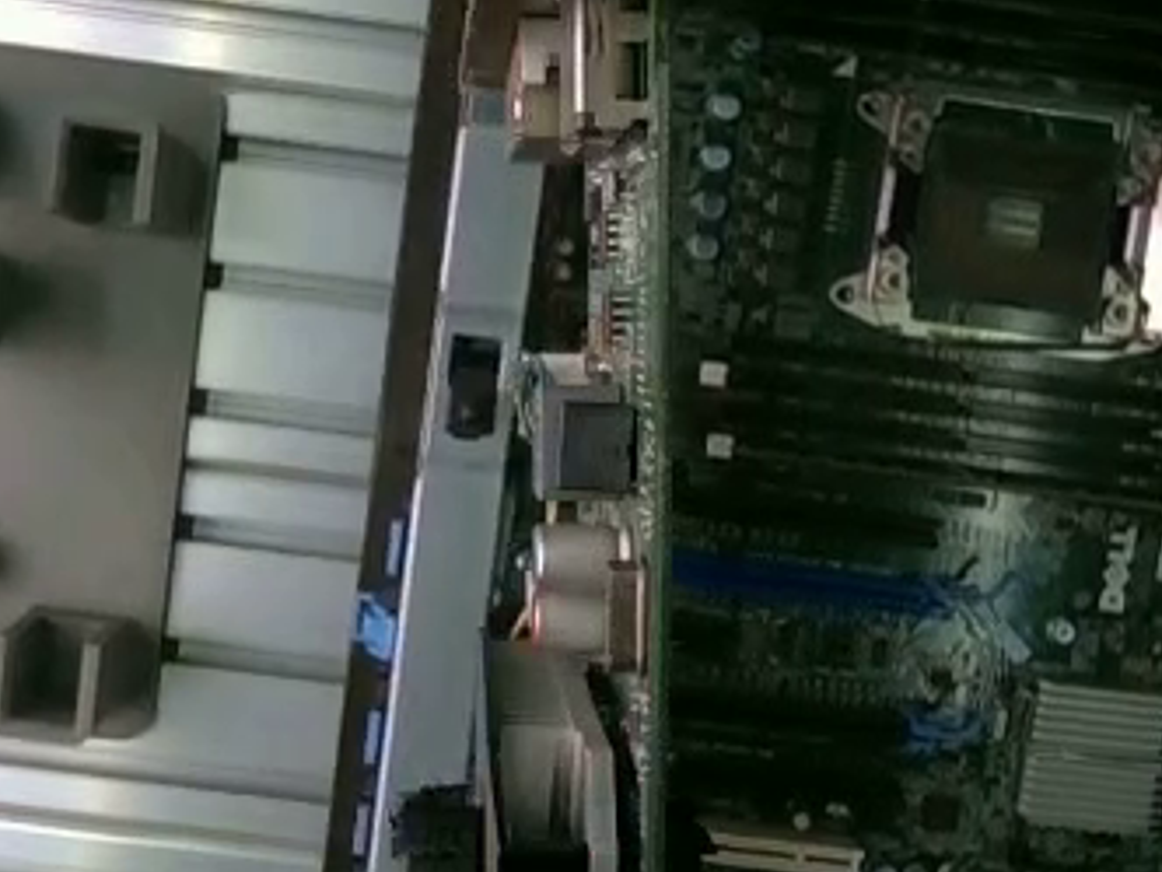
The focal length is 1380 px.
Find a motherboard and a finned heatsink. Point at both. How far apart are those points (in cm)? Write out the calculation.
Motherboard: pixel (1034, 541), depth ≈ 41.8 cm
Finned heatsink: pixel (1097, 751), depth ≈ 41.8 cm
Difference across the image ≈ 6.7 cm
Depth difference = 41.8 - 41.8 = 0.0 cm
Total distance = √(difference across the image² + depth difference²) = √(6.7² + 0.0²) = 6.7 cm
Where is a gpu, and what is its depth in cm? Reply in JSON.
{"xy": [596, 859], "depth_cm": 12.2}
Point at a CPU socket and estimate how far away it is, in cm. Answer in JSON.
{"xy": [1006, 222], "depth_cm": 40.9}
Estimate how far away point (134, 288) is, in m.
0.425
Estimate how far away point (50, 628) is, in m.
0.418
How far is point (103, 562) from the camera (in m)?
0.431
